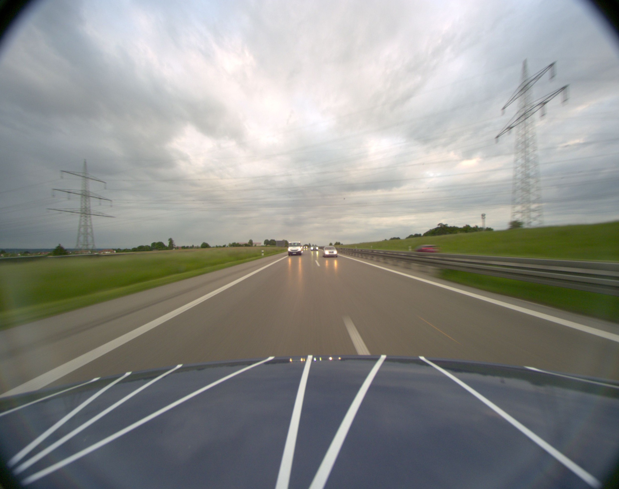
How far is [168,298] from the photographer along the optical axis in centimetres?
743

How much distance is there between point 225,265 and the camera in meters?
18.0

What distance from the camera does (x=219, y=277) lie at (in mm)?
12044

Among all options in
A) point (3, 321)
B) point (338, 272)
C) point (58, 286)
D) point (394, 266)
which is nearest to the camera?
point (3, 321)

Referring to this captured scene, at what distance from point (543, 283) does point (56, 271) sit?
56.4 feet

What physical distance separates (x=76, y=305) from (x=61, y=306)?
2.91 ft

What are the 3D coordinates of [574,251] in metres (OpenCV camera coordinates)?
(24.66, 0.40, 20.33)

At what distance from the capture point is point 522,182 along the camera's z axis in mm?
52838

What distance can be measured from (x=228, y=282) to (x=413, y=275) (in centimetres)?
915

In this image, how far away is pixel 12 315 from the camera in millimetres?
5972

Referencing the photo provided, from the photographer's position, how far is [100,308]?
6380 mm

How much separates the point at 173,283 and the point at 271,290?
5.44 meters

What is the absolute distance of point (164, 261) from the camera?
15.9 m

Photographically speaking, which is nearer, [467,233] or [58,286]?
[58,286]

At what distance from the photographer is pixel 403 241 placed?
215ft

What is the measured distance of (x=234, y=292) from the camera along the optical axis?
26.1 ft

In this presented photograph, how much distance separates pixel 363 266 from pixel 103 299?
13.6 m

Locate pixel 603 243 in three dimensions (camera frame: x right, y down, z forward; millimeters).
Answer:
(27194, -336, 20220)

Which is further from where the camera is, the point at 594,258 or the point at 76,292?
the point at 594,258

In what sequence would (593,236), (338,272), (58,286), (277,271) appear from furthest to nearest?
(593,236) → (277,271) → (338,272) → (58,286)

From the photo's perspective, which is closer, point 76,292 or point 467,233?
point 76,292

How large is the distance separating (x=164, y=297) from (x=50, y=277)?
189 inches

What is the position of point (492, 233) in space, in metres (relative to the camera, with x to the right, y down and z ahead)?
(33.03, -2.52, 39.59)
